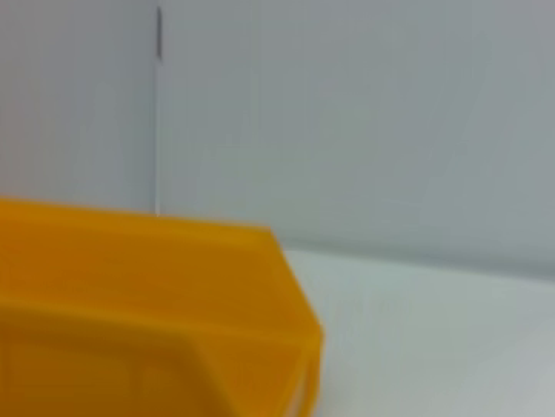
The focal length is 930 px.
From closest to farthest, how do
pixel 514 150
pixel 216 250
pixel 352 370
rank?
pixel 216 250 → pixel 352 370 → pixel 514 150

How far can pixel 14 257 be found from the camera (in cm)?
53.3

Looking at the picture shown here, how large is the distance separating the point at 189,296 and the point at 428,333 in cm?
21.8

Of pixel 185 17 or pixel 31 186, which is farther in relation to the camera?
pixel 185 17

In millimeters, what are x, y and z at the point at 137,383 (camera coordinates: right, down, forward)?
(-59, 75, 392)

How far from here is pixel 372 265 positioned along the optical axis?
790mm

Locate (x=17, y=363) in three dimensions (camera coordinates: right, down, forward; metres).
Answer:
(-0.114, 0.069, 0.404)

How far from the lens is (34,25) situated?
60.0cm

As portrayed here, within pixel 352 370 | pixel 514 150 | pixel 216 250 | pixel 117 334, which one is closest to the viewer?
pixel 117 334

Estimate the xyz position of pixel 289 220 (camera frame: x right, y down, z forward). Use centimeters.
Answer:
(1.1, 1.1, 83.1)

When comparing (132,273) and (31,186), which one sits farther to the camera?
(31,186)

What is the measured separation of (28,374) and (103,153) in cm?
34.5

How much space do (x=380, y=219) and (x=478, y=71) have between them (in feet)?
0.475

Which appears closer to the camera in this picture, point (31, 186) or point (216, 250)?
point (216, 250)

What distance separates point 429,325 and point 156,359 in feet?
1.106

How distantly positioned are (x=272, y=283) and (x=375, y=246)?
32.4 cm

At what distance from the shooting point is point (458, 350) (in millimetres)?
643

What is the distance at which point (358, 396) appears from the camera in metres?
0.576

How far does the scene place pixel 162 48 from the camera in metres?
0.814

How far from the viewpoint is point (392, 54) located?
0.771m

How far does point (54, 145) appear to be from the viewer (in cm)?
64.6

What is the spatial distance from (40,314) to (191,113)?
45.3 cm

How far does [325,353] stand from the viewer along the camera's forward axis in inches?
24.81
